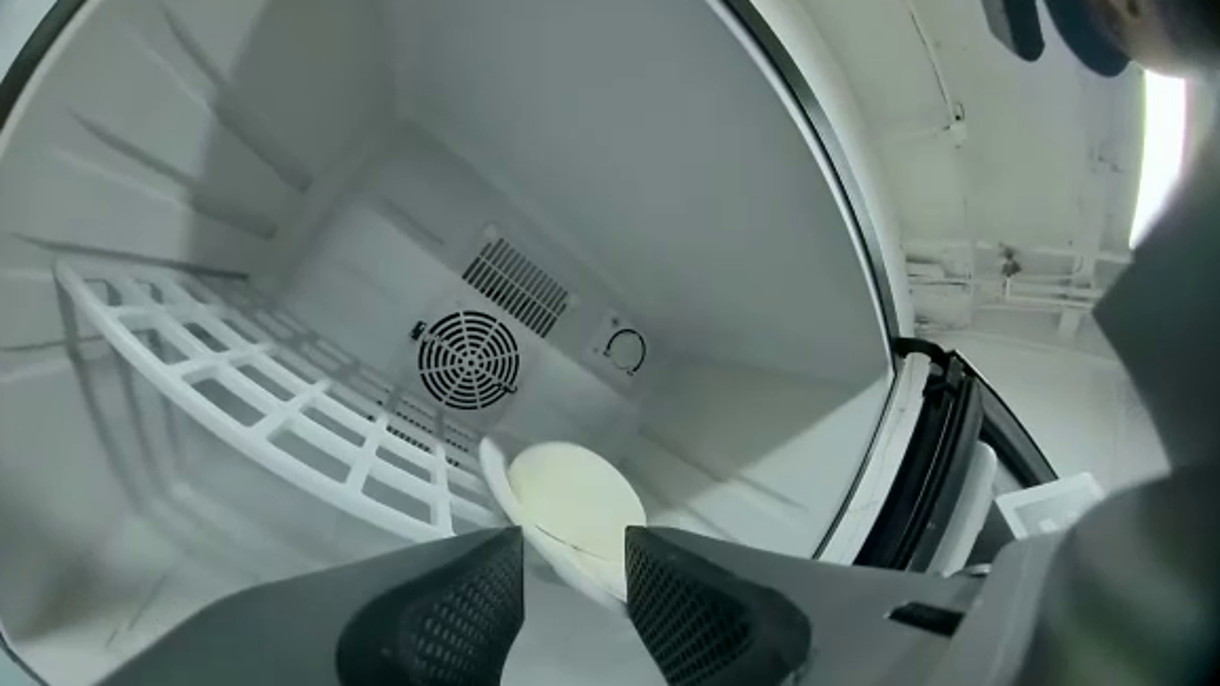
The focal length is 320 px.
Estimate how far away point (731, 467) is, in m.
0.22
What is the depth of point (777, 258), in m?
0.15
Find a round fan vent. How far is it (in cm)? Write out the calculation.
Position in the image: (467, 357)
Endpoints: (452, 311), (484, 407)
Size in pixels = sqrt((484 - 452)^2 + (407 - 311)^2) = 101 px
Real size ≈ 8.4 cm
Depth = focal length * real size / size in pixels = 320 * 8.4 / 101 = 26.6 cm
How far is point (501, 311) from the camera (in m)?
0.26
